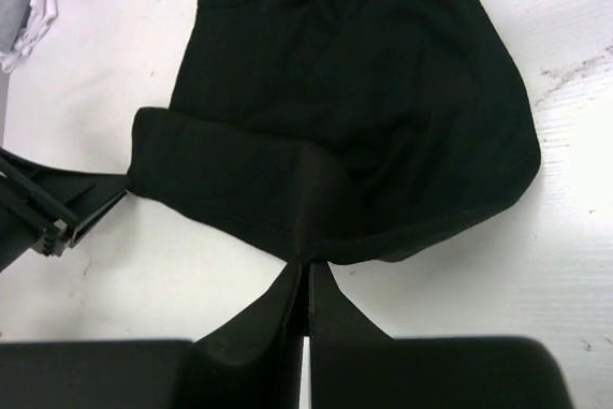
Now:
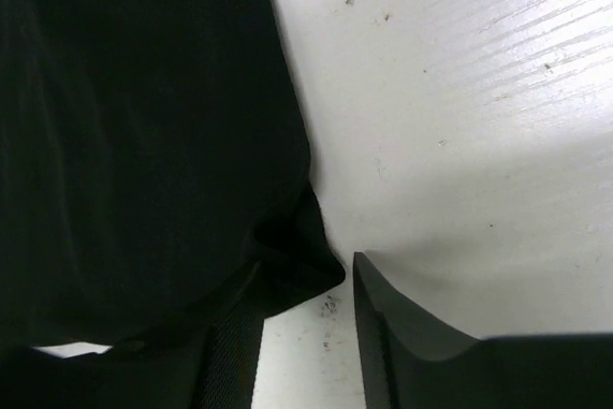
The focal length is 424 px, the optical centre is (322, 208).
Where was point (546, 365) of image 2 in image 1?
on the gripper
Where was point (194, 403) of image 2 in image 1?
on the gripper
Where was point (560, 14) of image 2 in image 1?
out of view
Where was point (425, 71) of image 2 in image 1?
out of view
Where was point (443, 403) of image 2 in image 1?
on the gripper
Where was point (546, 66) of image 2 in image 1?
out of view
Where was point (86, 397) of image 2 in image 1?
on the gripper
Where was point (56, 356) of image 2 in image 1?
on the gripper
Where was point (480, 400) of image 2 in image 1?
on the gripper
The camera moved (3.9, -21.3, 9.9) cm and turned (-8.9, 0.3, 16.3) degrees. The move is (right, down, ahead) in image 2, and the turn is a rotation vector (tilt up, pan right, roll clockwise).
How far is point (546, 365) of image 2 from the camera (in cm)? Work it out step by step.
In image 1: it moves with the camera, so can't triangulate
Depth ≈ 3.2 cm
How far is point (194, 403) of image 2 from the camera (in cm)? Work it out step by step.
In image 1: it moves with the camera, so can't triangulate
Depth ≈ 6.9 cm
